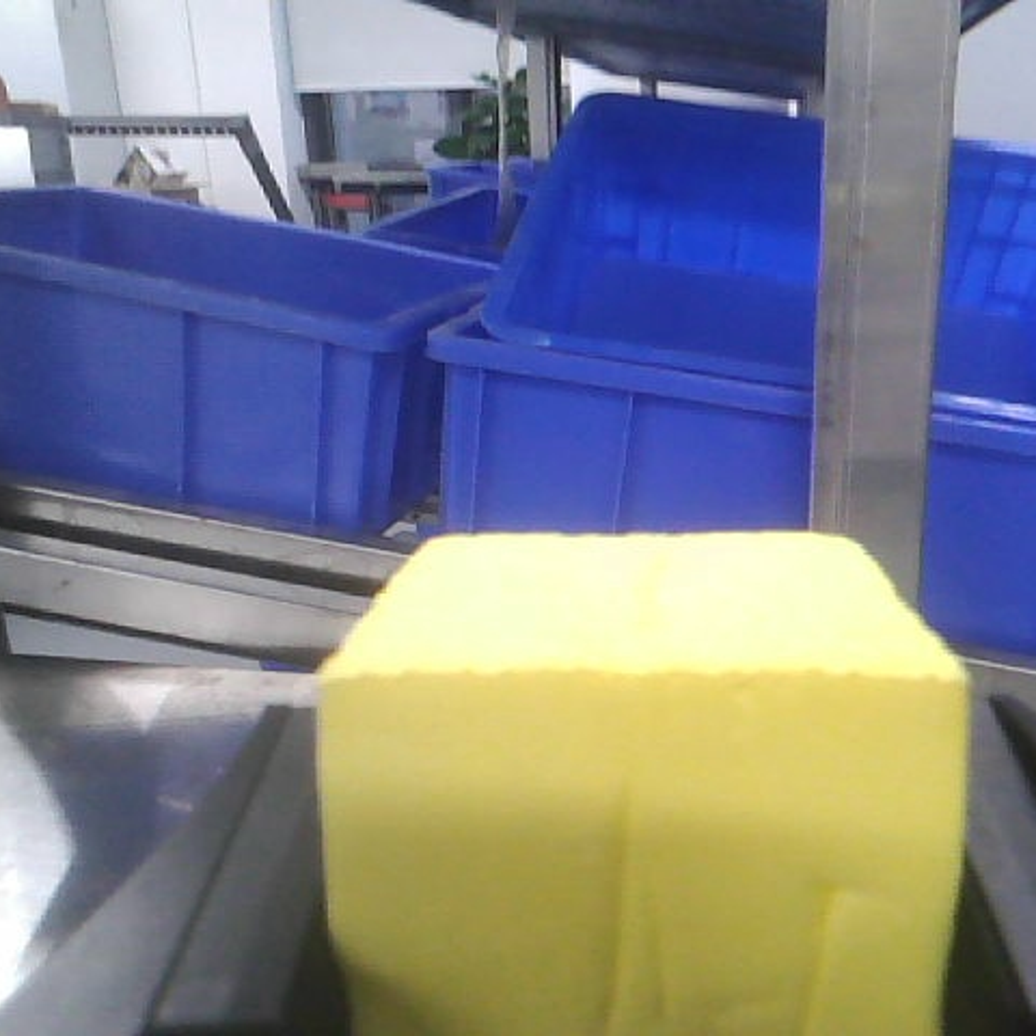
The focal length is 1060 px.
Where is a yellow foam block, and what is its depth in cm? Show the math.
Position in the image: (642, 842)
Opposite edges: (320, 783), (965, 783)
Size in the image = 965 - 320 = 645 px
Physical size ≈ 4.7 cm
Distance = focal length · physical size / size in the image = 1060 · 4.7 / 645 = 7.7 cm
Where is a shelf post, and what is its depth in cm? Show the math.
Position in the image: (888, 260)
Opposite edges: (818, 297), (936, 303)
Size in the image = √((936 - 818)² + (303 - 297)²) = 118 px
Physical size ≈ 5.9 cm
Distance = focal length · physical size / size in the image = 1060 · 5.9 / 118 = 53.0 cm
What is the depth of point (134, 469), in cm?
73.3
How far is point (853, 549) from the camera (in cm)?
10.7
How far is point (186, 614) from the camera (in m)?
0.68
